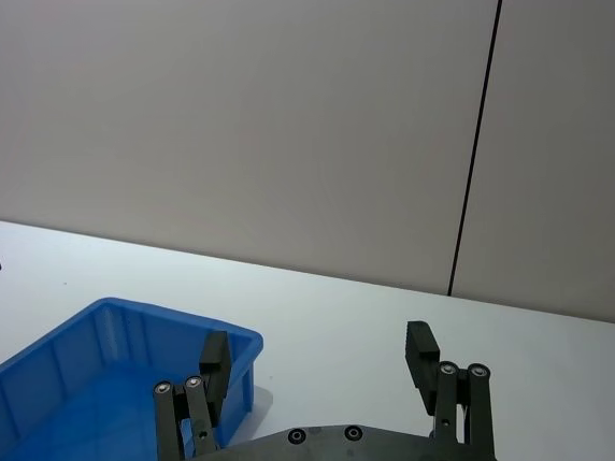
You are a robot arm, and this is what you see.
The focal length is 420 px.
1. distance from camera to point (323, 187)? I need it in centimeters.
around 58.2 cm
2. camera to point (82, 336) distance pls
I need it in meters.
around 0.388 m
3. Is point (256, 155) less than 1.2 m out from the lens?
yes
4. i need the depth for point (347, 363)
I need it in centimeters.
around 44.6 cm
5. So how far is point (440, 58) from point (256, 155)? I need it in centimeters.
around 26.5 cm
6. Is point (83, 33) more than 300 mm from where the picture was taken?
yes
